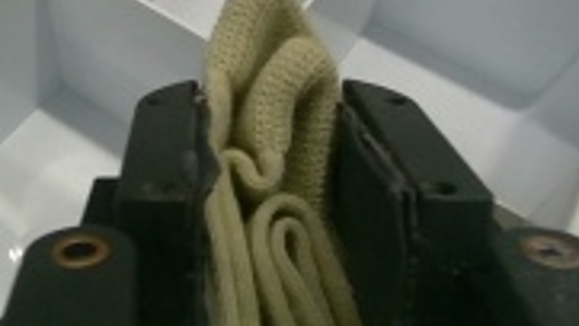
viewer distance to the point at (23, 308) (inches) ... 2.4
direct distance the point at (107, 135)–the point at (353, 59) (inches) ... 3.2
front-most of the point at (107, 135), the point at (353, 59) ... point at (107, 135)
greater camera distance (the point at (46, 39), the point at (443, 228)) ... point at (46, 39)
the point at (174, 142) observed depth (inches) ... 3.4
